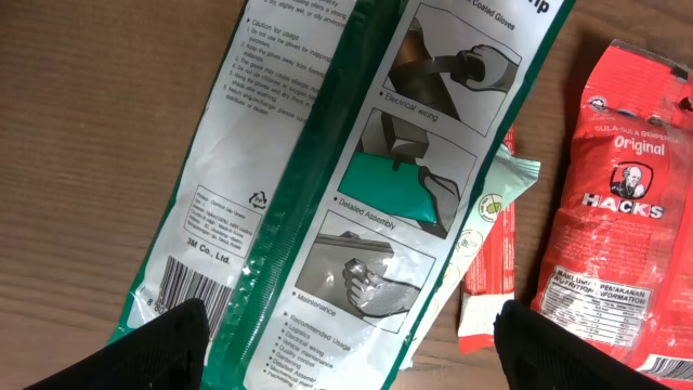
Prompt: The gripper is over the packet seen at x=614, y=294 and must go to the barcode seen at x=186, y=285. Which way across the image should it move, left or right?
Response: left

Prompt: Would the left-right distance between the barcode seen at x=186, y=285 and the packet seen at x=614, y=294 start shrinking if the barcode seen at x=186, y=285 rolled toward the left of the picture?
Response: no

